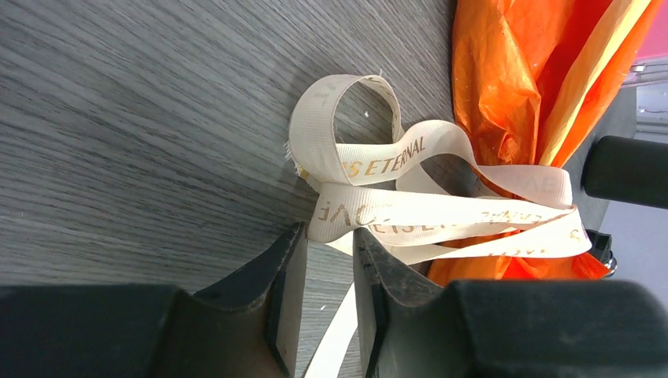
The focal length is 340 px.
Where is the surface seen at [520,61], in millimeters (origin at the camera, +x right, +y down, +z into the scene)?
(96, -67, 174)

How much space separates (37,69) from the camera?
0.084 m

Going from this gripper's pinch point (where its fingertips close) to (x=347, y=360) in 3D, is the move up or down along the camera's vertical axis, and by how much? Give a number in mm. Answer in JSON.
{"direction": "down", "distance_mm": 86}

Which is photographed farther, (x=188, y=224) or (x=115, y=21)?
(x=188, y=224)

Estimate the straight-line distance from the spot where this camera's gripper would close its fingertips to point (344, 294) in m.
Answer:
0.057

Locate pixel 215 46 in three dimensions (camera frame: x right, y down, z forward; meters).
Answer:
(-0.039, -0.047, 0.111)

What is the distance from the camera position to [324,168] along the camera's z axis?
13.9 cm

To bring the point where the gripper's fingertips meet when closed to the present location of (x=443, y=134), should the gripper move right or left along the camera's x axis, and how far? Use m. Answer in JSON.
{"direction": "right", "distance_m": 0.068}

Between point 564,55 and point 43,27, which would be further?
point 564,55

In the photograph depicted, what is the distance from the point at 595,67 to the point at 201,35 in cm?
17.7

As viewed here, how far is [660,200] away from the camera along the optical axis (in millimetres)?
464

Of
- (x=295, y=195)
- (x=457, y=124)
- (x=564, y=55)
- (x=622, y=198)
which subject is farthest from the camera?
(x=622, y=198)

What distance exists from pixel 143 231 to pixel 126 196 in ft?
0.042

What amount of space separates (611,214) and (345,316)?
87.2 centimetres

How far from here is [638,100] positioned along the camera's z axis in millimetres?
724

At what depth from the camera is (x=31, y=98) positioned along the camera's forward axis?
84mm

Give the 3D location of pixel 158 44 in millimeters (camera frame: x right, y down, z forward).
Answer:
(-52, -43, 100)

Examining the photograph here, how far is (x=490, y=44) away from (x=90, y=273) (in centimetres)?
19.9

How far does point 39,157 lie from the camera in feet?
0.288

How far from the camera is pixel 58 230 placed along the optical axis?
9.4 centimetres

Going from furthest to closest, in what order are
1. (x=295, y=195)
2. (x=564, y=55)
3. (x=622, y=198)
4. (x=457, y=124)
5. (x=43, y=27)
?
(x=622, y=198) > (x=457, y=124) > (x=564, y=55) > (x=295, y=195) > (x=43, y=27)

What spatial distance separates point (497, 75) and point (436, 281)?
0.135m

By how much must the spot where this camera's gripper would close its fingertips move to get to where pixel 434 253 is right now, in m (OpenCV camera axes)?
(0.055, 0.015, 0.027)

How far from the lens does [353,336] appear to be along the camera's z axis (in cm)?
20.5

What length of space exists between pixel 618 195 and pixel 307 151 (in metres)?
0.562

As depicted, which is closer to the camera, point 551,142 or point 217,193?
point 217,193

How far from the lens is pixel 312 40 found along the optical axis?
0.135 metres
